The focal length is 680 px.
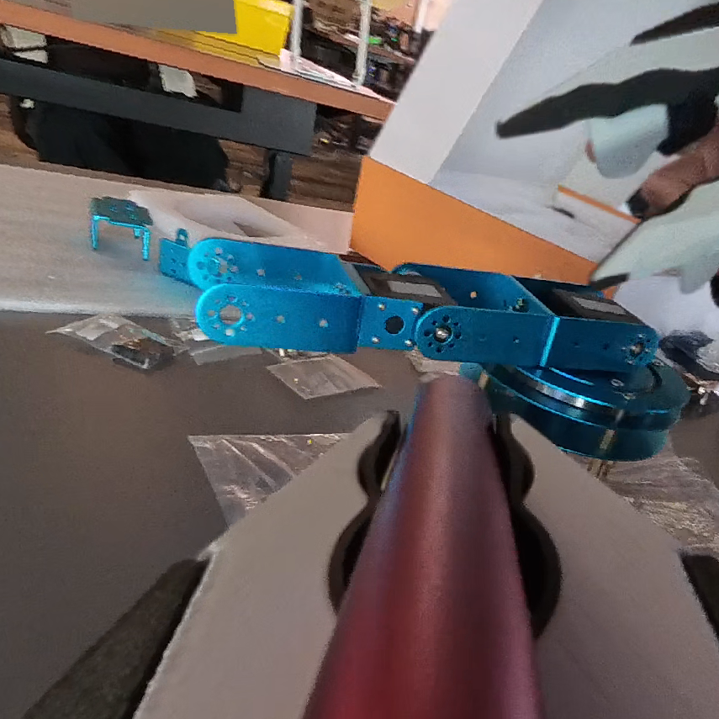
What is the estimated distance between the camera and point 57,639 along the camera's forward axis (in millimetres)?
219

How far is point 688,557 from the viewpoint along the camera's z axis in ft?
0.279

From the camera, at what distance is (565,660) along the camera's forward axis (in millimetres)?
70

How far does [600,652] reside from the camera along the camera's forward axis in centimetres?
7.1

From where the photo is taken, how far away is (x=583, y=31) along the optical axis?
0.688 m

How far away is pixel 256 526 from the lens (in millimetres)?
100

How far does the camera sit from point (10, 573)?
0.241m

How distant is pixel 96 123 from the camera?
190.9 cm

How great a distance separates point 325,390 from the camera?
0.415 meters
